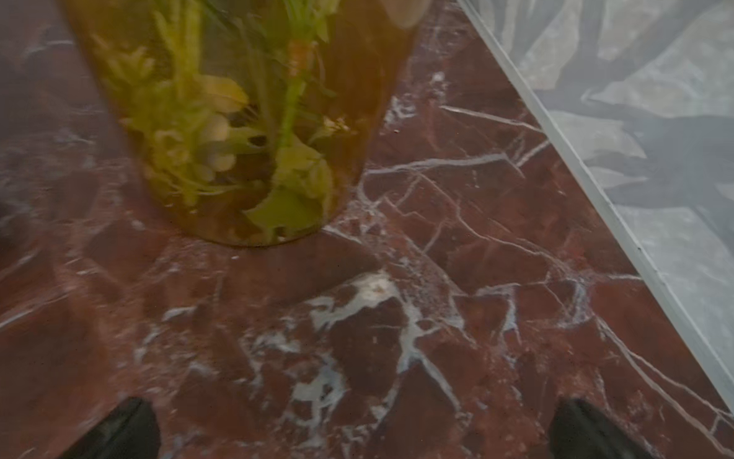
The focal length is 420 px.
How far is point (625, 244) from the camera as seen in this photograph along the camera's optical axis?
295 millimetres

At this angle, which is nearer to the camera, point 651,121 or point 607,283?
point 607,283

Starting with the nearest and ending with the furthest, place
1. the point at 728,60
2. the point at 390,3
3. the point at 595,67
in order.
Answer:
the point at 390,3, the point at 728,60, the point at 595,67

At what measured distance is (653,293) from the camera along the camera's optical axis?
28.1 cm

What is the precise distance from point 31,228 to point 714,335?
1.468 feet

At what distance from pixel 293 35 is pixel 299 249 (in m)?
0.137

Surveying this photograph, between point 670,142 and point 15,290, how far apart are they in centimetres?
42.7

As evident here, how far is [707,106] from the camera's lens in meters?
0.291

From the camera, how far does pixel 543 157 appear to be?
0.320m

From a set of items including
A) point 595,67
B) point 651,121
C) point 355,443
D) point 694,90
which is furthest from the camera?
point 595,67

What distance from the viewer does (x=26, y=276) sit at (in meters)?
0.207

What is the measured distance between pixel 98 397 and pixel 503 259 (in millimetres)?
225

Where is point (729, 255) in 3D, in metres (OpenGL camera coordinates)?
(0.250, -0.015, -0.303)

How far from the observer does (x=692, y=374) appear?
0.849ft

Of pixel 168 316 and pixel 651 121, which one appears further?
pixel 651 121

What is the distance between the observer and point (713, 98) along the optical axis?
28.7cm

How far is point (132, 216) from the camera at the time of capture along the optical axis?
23.2cm

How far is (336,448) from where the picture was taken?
0.203m

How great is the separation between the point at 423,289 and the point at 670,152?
0.747ft

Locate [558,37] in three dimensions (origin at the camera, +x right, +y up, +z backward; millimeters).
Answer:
(182, 172, -389)

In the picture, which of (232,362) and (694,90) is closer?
(232,362)

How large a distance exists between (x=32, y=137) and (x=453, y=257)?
0.264 meters

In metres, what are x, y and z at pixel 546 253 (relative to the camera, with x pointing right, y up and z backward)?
(0.115, -0.013, -0.279)
